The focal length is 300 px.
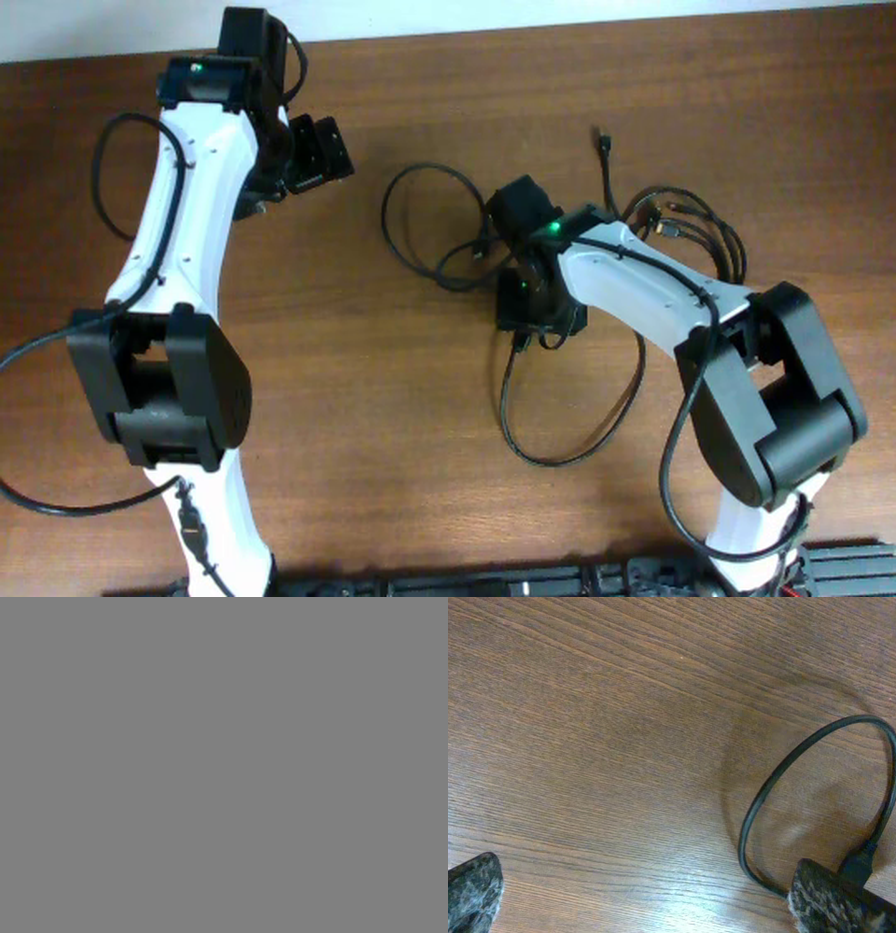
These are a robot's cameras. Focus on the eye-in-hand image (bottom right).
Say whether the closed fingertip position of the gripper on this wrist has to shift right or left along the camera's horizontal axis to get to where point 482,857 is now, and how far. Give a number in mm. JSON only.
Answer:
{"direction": "left", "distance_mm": 47}

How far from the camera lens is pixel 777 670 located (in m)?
0.22

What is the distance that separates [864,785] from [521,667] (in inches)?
10.89

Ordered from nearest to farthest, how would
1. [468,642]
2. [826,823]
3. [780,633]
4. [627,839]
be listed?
[468,642] → [780,633] → [627,839] → [826,823]

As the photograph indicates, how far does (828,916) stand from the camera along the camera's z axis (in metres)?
0.08

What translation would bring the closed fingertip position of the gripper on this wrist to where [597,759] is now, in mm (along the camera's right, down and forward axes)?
(-46, -37, 119)

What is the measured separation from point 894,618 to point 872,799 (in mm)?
139

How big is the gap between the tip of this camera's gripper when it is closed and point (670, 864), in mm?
159

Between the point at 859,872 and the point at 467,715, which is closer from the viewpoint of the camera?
the point at 467,715

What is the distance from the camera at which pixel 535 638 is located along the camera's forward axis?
0.19 metres

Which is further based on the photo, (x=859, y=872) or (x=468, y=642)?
(x=859, y=872)

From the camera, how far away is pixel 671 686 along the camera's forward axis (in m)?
0.21

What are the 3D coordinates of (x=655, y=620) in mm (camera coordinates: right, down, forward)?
(-11, -94, 196)

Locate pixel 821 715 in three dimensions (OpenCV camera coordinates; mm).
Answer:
(113, -37, 235)

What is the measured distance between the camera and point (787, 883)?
27.2cm

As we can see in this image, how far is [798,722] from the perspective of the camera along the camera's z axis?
9.17 inches

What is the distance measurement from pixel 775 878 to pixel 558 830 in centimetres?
18.8

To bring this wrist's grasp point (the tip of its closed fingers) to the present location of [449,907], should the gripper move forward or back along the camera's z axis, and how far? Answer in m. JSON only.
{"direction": "back", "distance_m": 0.029}

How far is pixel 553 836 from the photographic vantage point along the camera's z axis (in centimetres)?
22.3

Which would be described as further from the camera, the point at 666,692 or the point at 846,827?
the point at 846,827

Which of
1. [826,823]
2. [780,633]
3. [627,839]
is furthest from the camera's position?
[826,823]

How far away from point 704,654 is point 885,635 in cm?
13.4

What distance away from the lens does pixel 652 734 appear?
21.6 cm

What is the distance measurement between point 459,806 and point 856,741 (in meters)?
0.30

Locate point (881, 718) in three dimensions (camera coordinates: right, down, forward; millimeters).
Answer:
(162, -36, 244)

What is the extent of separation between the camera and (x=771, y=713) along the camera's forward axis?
8.94 inches
